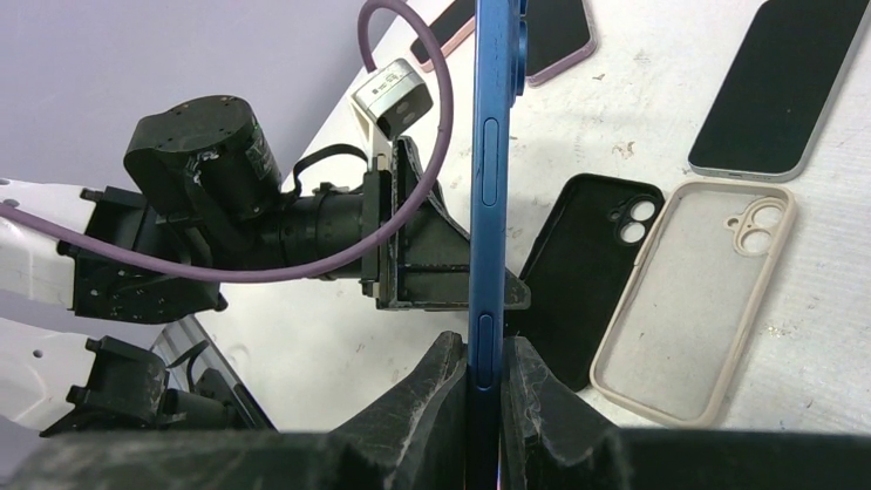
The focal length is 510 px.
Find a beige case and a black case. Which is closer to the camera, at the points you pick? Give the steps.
Beige case: pixel (685, 313), depth ~ 29.9 cm
Black case: pixel (582, 258), depth ~ 36.1 cm
Comparison: 29.9 < 36.1
Answer: beige case
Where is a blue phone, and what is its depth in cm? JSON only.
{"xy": [498, 81], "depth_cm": 10.3}
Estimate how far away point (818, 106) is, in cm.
30.6
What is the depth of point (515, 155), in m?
0.46
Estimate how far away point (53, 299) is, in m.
0.30
